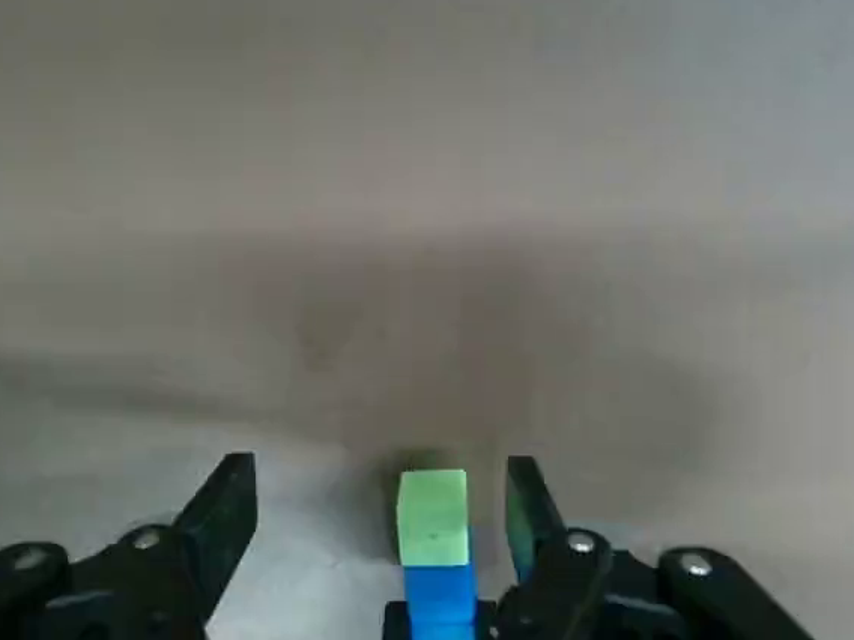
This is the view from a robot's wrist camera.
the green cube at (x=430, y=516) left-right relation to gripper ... Right.
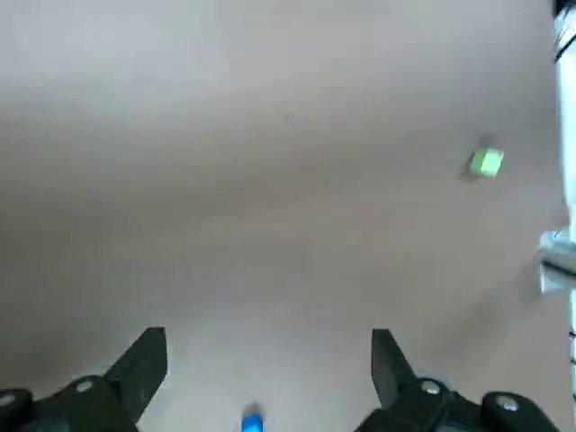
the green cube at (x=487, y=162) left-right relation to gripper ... Right.
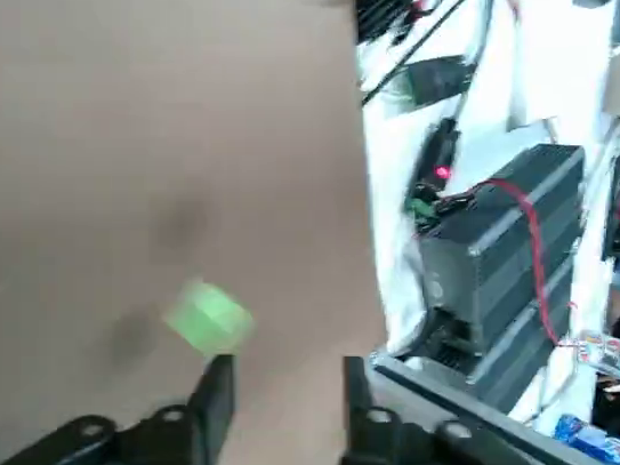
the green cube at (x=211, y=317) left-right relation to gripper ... Left.
